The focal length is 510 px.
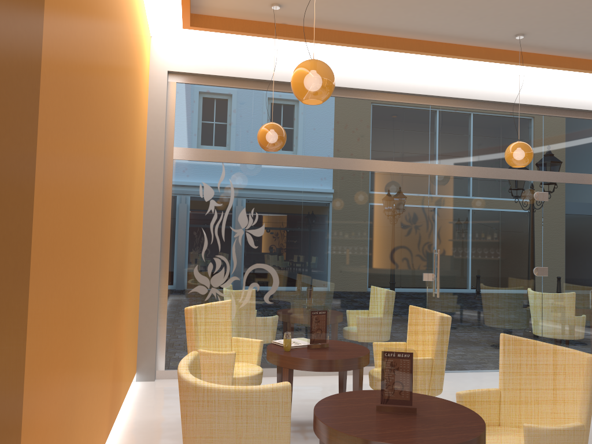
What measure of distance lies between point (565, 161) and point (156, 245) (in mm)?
5449

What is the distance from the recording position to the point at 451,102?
21.8 ft

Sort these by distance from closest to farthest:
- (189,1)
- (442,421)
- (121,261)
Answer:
(442,421) < (121,261) < (189,1)

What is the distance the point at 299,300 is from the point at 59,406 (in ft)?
13.2

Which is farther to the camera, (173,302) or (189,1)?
(173,302)

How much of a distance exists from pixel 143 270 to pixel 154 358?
98cm

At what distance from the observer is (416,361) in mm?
2691

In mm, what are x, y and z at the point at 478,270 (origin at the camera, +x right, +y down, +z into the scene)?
(2354, 623, 6617)

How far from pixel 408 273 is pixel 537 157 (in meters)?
2.40

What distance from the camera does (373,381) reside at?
14.2ft

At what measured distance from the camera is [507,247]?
6.71 meters

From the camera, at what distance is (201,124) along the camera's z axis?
599 centimetres

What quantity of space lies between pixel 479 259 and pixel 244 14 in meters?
4.14

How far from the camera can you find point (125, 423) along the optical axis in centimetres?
434

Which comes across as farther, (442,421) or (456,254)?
(456,254)

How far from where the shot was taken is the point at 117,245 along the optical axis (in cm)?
383

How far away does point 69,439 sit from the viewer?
2496mm

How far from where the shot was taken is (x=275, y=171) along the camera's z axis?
6.14 metres

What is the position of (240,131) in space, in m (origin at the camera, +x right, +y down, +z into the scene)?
(-0.65, -1.07, 6.08)

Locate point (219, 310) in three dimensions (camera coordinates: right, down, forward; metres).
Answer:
(-0.71, 0.83, 4.77)

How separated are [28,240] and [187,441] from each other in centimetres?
103

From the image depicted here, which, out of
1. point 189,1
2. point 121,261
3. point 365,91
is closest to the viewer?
point 121,261

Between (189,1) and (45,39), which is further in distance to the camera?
(189,1)
